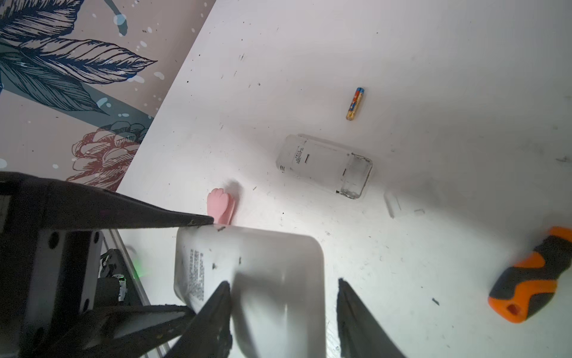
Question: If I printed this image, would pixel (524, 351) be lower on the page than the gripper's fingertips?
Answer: Yes.

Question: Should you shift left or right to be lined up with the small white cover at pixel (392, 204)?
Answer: Right.

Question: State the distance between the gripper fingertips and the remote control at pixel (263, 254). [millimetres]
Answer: 22 mm.

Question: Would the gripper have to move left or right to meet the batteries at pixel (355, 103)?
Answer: Right.

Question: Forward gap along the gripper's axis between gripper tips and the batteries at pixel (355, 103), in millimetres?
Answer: 220 mm.

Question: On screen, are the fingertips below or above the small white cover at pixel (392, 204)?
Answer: Below.

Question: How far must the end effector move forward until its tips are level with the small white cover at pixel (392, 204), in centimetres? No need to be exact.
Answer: 12 cm.

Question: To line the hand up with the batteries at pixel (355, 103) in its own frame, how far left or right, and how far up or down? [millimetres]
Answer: Right: 98 mm; up: 47 mm.

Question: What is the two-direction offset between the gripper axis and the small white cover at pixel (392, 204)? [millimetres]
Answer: Right: 123 mm; down: 41 mm.

